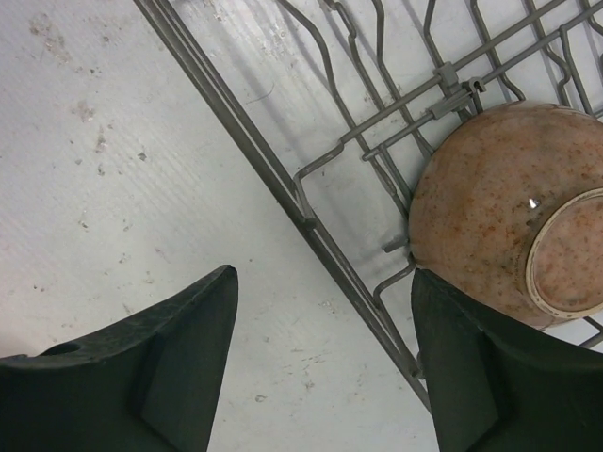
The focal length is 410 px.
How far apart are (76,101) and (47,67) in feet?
0.061

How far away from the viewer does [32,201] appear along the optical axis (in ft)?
0.726

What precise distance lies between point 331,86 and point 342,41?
23mm

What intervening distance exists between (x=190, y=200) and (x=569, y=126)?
195 mm

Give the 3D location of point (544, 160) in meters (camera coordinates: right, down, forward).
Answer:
(0.109, -0.029, 0.175)

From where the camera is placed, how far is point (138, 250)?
23.6cm

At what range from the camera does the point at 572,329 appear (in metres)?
0.288

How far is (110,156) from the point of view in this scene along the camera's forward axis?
0.715ft

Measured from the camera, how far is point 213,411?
0.124 m

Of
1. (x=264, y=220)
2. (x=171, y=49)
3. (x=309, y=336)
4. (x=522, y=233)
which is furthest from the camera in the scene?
(x=309, y=336)

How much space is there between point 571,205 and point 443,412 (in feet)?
0.380

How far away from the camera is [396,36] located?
0.211 metres

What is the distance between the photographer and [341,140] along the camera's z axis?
22.1cm

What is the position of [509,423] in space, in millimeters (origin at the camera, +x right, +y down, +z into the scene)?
(36, 34, 68)

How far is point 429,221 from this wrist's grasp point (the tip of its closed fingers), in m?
0.085

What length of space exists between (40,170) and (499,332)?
22.6cm

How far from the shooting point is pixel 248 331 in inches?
10.27

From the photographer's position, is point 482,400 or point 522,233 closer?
point 482,400

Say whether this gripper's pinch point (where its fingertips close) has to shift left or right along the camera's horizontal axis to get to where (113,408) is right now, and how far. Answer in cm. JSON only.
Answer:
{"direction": "left", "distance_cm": 3.8}

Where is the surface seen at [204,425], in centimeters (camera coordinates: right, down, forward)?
(-2.6, 5.5, 11.5)

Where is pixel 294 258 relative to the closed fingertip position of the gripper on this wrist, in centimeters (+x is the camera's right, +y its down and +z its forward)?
(-1.2, 0.2, 9.8)

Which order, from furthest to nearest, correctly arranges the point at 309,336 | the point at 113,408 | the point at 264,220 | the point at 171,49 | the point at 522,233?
1. the point at 309,336
2. the point at 264,220
3. the point at 171,49
4. the point at 522,233
5. the point at 113,408

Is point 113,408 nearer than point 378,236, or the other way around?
point 113,408

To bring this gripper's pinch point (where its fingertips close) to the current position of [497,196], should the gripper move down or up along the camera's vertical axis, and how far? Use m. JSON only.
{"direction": "up", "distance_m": 0.031}

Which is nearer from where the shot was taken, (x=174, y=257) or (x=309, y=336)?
(x=174, y=257)

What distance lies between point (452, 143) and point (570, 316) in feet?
0.337

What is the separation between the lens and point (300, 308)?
0.851 feet
